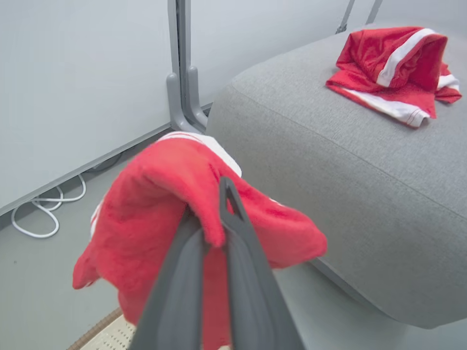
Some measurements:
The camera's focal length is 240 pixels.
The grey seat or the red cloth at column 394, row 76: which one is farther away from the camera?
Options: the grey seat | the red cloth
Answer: the red cloth
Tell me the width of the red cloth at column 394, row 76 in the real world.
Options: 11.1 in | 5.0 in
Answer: 5.0 in
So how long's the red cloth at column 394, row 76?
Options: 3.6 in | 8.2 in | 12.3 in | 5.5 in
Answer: 8.2 in
